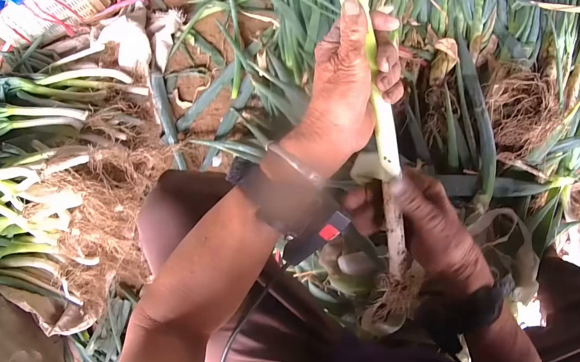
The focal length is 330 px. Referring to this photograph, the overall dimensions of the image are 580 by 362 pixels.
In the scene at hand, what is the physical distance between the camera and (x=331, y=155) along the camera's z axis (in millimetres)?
257

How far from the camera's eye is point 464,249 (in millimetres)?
280

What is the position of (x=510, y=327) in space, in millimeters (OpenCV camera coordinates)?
(232, 148, 259)

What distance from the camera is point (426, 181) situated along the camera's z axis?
312mm

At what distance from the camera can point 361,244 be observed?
0.558 meters

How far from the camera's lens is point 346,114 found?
249 millimetres

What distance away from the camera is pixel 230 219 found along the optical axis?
0.258 m

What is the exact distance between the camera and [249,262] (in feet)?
0.868

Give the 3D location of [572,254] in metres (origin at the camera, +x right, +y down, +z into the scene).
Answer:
(0.854, 0.189, 0.693)

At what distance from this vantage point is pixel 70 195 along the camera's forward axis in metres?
0.615

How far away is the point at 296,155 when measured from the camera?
0.824ft

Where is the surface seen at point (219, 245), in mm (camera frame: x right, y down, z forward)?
(-57, 51, 255)
